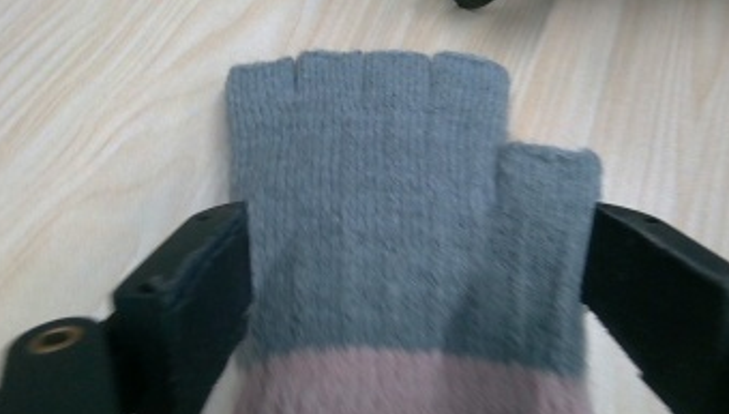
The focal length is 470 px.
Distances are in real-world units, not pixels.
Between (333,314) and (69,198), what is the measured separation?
9.4 centimetres

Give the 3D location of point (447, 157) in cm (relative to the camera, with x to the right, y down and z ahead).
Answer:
(2.8, -1.7, 15.7)

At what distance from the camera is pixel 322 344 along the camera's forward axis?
11.8cm

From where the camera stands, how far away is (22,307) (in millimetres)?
135

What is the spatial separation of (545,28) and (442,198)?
0.329 ft

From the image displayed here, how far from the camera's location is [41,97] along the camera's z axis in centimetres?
16.3

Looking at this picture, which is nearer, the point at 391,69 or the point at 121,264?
the point at 121,264

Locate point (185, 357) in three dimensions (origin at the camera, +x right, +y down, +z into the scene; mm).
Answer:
(-26, 22, 68)

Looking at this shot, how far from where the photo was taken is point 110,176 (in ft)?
0.502

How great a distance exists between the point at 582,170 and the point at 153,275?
0.137m

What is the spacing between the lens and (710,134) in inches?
6.98

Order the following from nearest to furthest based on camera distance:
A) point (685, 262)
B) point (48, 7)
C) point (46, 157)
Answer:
point (685, 262) → point (46, 157) → point (48, 7)

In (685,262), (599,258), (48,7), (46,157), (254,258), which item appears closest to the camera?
(685,262)

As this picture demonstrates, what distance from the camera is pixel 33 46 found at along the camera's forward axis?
6.72 inches

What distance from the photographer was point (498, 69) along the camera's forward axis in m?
0.175

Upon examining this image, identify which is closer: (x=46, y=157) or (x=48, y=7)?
(x=46, y=157)

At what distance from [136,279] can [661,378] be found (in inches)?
3.27

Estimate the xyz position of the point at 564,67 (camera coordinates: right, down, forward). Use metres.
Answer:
(0.081, -0.057, 0.185)

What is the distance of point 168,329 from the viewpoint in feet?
0.213

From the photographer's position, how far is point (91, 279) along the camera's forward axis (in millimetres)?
139

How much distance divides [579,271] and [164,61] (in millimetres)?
159

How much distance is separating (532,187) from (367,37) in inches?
3.47

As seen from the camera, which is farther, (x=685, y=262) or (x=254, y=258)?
(x=254, y=258)
